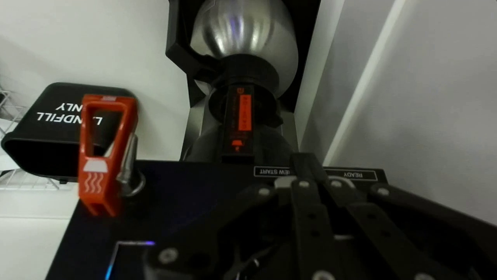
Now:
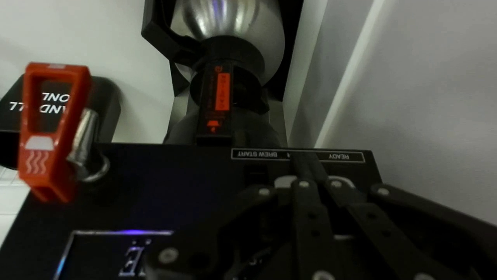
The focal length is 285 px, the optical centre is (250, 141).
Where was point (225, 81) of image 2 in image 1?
[247, 102]
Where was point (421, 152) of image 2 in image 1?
[431, 168]
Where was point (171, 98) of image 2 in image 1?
[186, 109]
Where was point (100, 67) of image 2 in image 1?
[119, 79]
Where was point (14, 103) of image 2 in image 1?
[41, 114]
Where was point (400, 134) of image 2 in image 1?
[410, 150]
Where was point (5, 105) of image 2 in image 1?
[33, 115]
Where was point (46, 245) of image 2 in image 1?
[94, 254]
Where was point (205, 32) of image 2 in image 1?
[224, 50]
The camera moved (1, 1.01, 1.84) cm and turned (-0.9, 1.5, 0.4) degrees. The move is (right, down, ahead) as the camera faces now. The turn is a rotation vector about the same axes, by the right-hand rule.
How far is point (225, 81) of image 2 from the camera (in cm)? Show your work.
In image 1: (247, 102)
Lens distortion: small
Corrected for the turn = (247, 102) rotated by (0.9, -1.5, -0.4) degrees = (239, 97)
Shift in y = 97 - 81 = 16 px
Pixels from centre = 97 - 141 = -44 px
Depth = (focal length · move down - pixels from centre · move ahead) / shift = (285 · 1.01 - (-44) · 1.84) / 16 = (287.85 - (-80.96)) / 16 = 368.81 / 16 = 23.1 cm
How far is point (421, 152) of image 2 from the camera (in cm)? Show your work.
In image 1: (431, 168)
Lens distortion: small
Corrected for the turn = (431, 168) rotated by (0.9, -1.5, -0.4) degrees = (421, 162)
Shift in y = 162 - 152 = 10 px
Pixels from centre = 162 - 141 = 21 px
Depth = (focal length · move down - pixels from centre · move ahead) / shift = (285 · 1.01 - 21 · 1.84) / 10 = (287.85 - 38.64) / 10 = 249.21 / 10 = 24.9 cm
